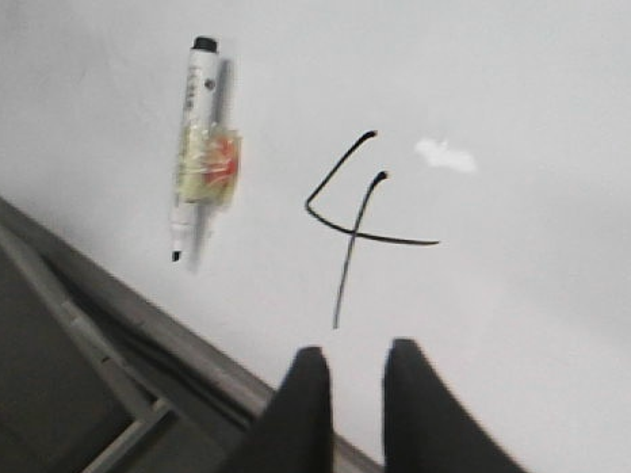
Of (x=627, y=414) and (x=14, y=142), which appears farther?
(x=14, y=142)

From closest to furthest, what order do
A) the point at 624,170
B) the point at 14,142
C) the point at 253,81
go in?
the point at 624,170 < the point at 253,81 < the point at 14,142

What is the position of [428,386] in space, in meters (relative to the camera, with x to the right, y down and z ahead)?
(0.016, 0.021, 0.095)

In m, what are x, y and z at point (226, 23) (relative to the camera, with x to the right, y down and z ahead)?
(-0.053, -0.128, 0.399)

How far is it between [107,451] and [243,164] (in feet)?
3.75

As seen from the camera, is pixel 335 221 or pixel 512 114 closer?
pixel 512 114

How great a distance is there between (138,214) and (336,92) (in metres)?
0.19

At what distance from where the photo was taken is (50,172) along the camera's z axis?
0.55 m

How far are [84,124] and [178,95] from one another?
0.12 meters

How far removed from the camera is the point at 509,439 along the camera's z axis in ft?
0.92

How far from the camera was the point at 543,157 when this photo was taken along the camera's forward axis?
263 millimetres

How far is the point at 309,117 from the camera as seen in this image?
35.5cm

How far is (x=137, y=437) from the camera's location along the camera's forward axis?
1.39 metres

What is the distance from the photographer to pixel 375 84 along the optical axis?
1.057 ft

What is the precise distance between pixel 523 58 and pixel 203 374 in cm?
26.4

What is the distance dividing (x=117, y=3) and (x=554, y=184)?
350mm

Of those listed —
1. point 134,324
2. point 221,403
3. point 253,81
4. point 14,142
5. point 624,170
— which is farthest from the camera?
point 14,142

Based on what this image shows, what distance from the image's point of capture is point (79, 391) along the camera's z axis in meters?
1.32

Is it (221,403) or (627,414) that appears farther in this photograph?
(221,403)

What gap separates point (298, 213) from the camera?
14.29 inches

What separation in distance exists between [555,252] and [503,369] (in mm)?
56

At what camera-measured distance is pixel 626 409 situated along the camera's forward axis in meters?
0.24

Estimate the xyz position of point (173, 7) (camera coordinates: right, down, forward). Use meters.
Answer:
(-0.091, -0.148, 0.433)
